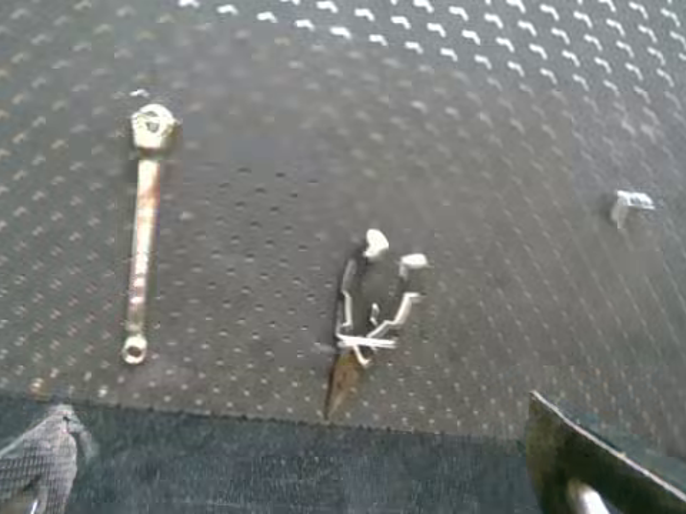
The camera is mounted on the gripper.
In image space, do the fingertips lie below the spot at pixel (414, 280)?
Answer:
Yes.
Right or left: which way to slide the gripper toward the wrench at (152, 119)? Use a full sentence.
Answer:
To reach the wrench at (152, 119), the hand has to go left.
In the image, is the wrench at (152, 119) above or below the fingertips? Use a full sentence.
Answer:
The wrench at (152, 119) appears above the fingertips in the image.
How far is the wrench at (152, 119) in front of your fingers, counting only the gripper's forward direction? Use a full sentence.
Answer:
Projected onto the approach axis, the distance from the fingertips to the wrench at (152, 119) comes to 24.9 centimetres.
